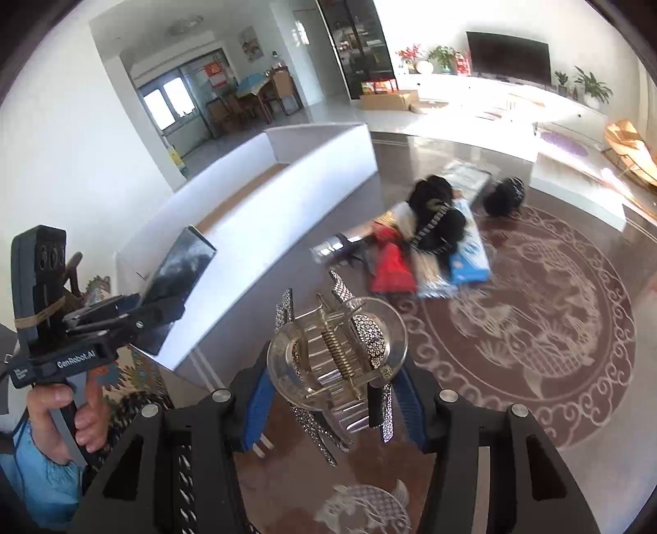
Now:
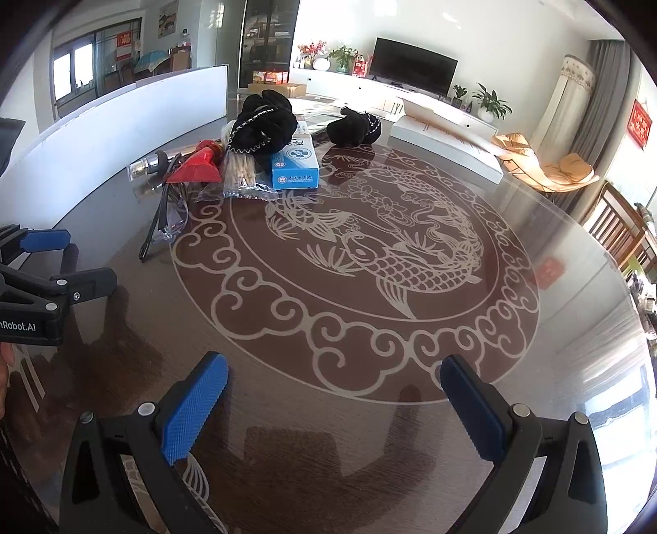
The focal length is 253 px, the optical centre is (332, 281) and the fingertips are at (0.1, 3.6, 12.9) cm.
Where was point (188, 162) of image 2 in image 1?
[385, 266]
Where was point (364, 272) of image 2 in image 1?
[517, 363]
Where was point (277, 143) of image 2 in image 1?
[455, 244]
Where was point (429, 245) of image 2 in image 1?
[562, 331]
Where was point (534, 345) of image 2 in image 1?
[616, 413]
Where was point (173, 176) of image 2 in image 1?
[376, 282]
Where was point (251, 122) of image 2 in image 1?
[433, 229]
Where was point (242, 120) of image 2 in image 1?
[422, 224]
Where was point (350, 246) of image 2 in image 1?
[510, 340]
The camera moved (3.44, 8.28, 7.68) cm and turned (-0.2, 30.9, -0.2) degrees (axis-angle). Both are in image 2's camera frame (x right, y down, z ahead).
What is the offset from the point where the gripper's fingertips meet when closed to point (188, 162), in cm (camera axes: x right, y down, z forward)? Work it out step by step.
Same point in image 1: (385, 266)
Lens distortion: too large to triangulate
Estimated depth ≈ 16.3 cm
Right of the camera ≈ -11.6 cm
Down from the camera ≈ -9.6 cm
From the fingertips = (right, down, depth) − fingertips = (-11.6, -9.6, 16.3) − (0.1, 3.6, 12.9) = (-11.7, -13.2, 3.4) cm
Is that point where the fingertips would close? no
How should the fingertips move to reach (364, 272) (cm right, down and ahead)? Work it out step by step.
Same point in image 1: (517, 363)
Lens distortion: too large to triangulate
Estimated depth ≈ 16.8 cm
Right of the camera = (x − centre x) × depth / focal length = (364 − 332) × 16.8 / 253 = 2.1 cm
Down from the camera = (y − centre y) × depth / focal length = (272 − 281) × 16.8 / 253 = -0.6 cm
From the fingertips = (right, down, depth) − fingertips = (2.1, -0.6, 16.8) − (0.1, 3.6, 12.9) = (2.0, -4.2, 3.9) cm
Is that point where the fingertips would close? no
